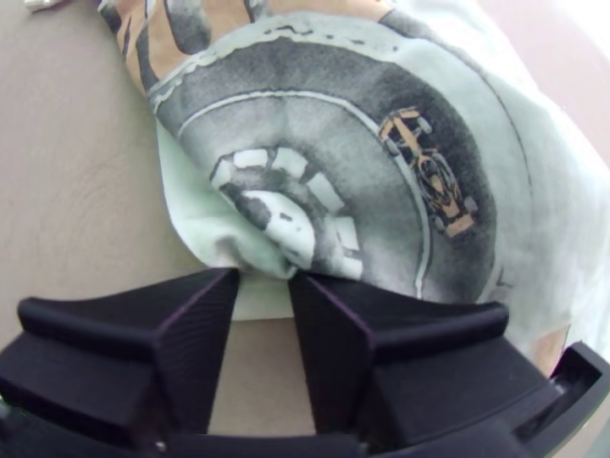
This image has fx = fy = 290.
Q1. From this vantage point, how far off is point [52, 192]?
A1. That's 12.5 cm.

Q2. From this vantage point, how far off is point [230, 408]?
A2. That's 12.3 cm.

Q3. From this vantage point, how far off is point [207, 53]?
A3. That's 9.1 cm.

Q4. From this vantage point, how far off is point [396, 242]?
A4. That's 8.4 cm.

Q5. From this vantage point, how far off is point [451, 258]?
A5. That's 8.0 cm.

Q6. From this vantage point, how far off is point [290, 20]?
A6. That's 8.2 cm.

